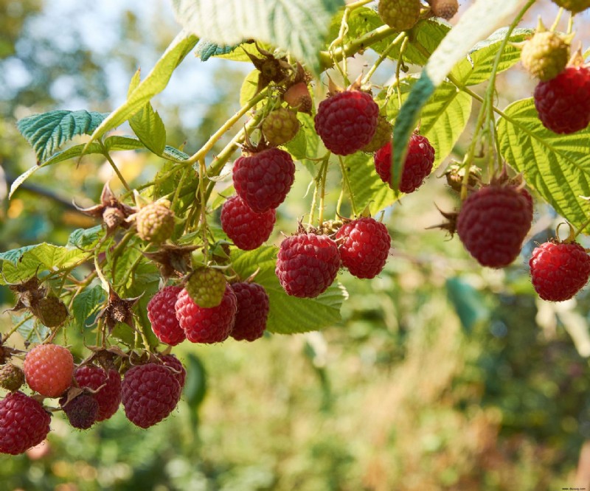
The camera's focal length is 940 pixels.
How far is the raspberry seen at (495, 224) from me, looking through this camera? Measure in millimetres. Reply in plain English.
Depth: 259 millimeters.

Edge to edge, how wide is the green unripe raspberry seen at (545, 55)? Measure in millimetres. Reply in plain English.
About 14 millimeters, judging by the image.

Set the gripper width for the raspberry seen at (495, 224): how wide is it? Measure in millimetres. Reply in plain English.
My estimate is 20 millimeters.

